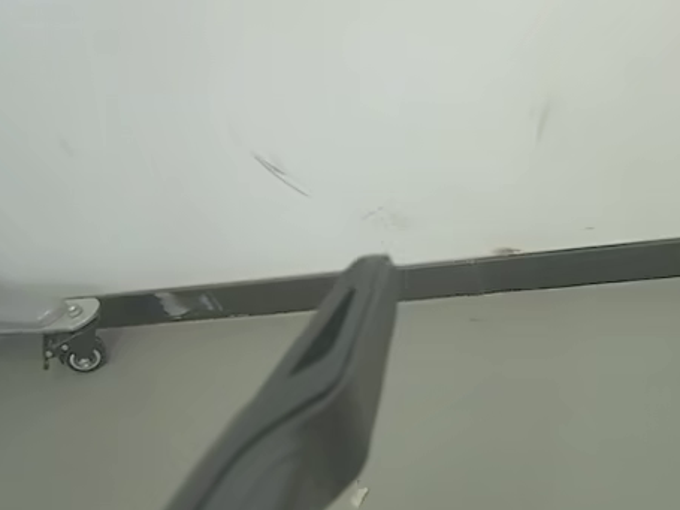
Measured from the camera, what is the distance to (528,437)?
0.584 meters

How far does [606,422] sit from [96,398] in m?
0.533

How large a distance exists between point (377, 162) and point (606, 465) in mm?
322

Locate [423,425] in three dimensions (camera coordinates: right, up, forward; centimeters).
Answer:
(7.1, -14.6, 63.5)

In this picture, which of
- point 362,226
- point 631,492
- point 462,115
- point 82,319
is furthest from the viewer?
point 82,319

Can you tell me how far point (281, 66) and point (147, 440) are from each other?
37.6cm

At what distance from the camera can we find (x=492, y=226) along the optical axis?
0.679 m

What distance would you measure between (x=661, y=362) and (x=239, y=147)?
0.419m

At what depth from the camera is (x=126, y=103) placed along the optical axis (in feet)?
2.326

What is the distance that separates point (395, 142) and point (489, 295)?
189 millimetres

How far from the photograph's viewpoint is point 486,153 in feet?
2.059

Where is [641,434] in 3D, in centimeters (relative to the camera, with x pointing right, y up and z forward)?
(23.0, -14.0, 54.1)

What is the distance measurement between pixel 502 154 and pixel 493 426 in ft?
0.754

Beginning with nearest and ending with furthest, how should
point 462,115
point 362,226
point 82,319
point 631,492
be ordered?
point 631,492
point 462,115
point 362,226
point 82,319

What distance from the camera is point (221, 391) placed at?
0.770m

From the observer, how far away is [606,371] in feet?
1.973

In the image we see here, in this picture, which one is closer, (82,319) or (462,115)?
(462,115)

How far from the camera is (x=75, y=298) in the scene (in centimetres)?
91.5

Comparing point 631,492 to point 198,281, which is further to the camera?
point 198,281

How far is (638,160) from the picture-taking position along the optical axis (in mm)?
585

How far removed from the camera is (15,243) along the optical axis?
2.890ft

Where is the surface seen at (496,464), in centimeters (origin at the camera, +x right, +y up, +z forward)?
(12.3, -16.6, 57.6)

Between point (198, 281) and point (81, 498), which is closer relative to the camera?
point (81, 498)
